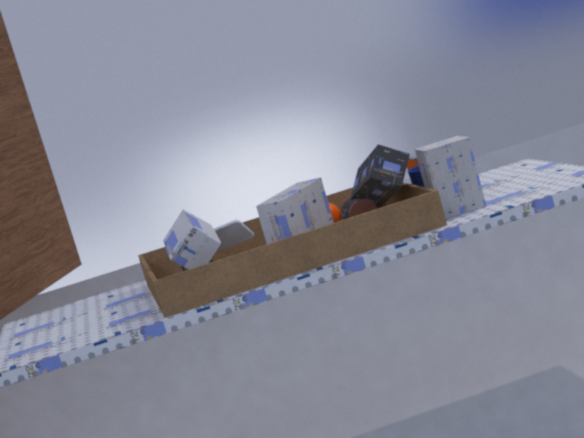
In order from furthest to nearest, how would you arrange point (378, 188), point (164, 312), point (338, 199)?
point (338, 199)
point (378, 188)
point (164, 312)

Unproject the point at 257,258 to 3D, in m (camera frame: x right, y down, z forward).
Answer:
(-0.068, 0.077, 2.247)

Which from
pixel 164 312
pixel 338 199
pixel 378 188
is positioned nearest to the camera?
pixel 164 312

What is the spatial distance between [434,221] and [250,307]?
2627 mm

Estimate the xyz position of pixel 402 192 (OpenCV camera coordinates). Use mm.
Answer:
(245, -59, 2534)

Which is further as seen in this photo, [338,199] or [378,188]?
[338,199]

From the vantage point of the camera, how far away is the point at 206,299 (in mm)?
2234

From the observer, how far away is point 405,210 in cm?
230.0

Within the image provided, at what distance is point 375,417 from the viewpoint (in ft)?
10.252

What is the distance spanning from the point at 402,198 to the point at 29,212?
4.779 m

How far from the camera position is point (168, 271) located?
2.607 meters

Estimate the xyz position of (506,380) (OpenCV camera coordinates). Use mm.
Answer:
(587, 441, 3119)

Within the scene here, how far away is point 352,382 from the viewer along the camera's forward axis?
348.1 centimetres

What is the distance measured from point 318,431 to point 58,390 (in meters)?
1.593

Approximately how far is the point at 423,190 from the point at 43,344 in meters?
0.838

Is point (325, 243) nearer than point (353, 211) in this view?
Yes

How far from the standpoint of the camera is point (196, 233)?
89.61 inches

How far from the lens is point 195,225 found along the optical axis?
7.561 ft

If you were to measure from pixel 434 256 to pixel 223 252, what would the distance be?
233.0 centimetres

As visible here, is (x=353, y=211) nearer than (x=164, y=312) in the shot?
No

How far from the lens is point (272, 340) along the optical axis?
4.236 meters

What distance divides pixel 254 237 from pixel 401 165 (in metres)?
0.435

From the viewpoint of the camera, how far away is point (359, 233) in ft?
7.496
